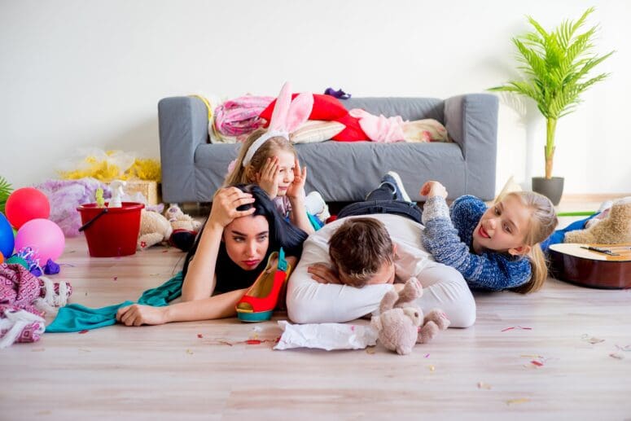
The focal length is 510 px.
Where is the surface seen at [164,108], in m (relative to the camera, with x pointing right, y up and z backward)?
(-0.90, 0.60, -3.03)

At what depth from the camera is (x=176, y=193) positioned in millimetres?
3111

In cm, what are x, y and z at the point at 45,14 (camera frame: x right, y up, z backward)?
(-198, 144, -376)

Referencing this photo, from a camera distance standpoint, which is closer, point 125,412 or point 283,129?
point 125,412

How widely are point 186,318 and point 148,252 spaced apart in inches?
40.1

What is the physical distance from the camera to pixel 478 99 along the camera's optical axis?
3164 millimetres

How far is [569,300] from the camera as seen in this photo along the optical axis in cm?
154

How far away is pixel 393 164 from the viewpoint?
123 inches

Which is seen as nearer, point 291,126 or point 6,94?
point 291,126

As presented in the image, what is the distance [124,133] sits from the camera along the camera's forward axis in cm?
386

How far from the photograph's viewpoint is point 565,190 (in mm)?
4047

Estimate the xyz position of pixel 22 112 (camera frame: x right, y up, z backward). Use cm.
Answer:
(-219, 73, -384)

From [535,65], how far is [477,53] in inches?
17.9

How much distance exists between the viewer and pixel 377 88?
3920mm

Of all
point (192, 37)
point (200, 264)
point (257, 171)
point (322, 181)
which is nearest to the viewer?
point (200, 264)

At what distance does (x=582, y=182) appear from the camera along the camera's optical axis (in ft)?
13.3

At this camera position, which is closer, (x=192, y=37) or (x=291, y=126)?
(x=291, y=126)

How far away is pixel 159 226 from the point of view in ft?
7.91

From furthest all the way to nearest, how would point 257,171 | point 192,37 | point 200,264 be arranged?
point 192,37 → point 257,171 → point 200,264

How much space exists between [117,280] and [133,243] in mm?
430

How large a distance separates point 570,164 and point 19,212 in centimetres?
376

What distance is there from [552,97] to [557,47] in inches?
13.3

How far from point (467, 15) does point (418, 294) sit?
3283mm
